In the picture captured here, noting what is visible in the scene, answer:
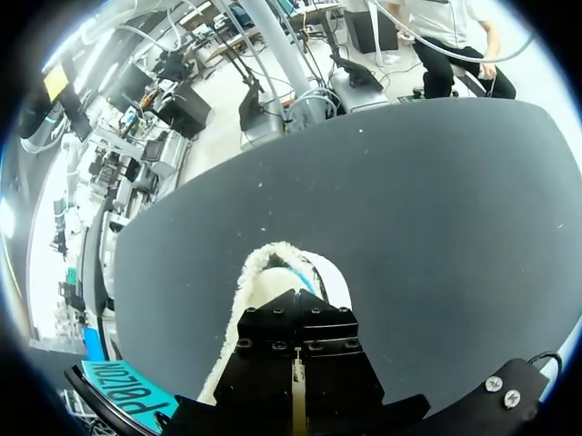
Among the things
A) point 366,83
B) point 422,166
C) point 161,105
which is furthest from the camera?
point 161,105

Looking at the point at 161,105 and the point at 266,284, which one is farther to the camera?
the point at 161,105

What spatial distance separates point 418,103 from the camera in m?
0.16

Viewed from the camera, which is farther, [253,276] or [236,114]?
[236,114]

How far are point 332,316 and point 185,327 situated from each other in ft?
0.73

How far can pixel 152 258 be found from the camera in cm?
26.4

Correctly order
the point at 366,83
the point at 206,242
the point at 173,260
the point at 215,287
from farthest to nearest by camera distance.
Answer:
the point at 366,83
the point at 173,260
the point at 206,242
the point at 215,287

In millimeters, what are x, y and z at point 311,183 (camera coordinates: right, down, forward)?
(15, -38, 184)

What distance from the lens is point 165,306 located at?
22.0 cm

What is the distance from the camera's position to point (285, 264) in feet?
0.40

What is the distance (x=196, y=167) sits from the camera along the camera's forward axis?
1525 mm

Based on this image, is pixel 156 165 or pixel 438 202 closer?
pixel 438 202

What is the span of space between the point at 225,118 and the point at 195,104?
17.20 inches

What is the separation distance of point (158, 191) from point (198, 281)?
76.65 inches

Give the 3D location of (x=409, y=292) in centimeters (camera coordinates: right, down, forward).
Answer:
(8.8, 5.4, 12.4)

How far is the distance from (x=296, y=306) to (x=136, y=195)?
3.04 meters

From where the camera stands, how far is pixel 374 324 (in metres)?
0.13

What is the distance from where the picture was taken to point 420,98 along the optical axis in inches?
36.11

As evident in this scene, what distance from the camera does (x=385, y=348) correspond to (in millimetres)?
117

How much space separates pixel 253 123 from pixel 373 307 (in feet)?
3.32

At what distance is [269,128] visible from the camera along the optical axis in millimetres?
851

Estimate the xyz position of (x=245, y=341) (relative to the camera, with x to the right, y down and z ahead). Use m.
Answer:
(-0.022, 0.050, 0.068)

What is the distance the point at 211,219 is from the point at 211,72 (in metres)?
3.85
